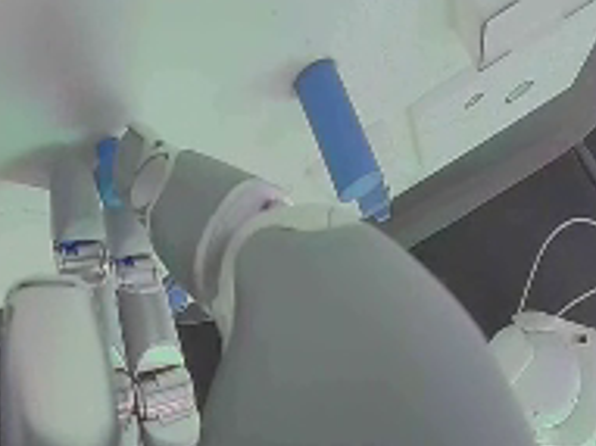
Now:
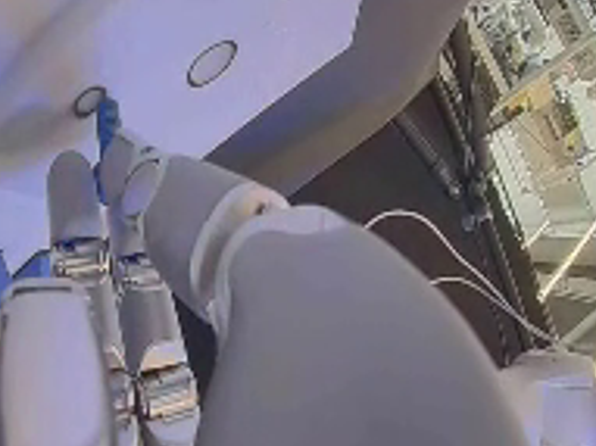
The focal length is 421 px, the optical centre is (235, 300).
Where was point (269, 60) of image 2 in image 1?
[530, 93]
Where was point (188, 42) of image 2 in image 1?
[510, 78]
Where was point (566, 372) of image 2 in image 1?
out of view
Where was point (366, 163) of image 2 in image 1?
[549, 185]
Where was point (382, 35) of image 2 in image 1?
[585, 81]
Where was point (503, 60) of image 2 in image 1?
out of view
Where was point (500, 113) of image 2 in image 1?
out of view
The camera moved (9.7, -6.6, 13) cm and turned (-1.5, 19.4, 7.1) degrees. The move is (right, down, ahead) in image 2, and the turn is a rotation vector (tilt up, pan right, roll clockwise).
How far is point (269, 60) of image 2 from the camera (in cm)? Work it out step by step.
Match in image 1: (530, 93)
Lens distortion: too large to triangulate
Estimated depth ≈ 19.8 cm
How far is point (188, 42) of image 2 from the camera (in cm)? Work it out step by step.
Match in image 1: (510, 78)
Lens distortion: too large to triangulate
Estimated depth ≈ 13.9 cm
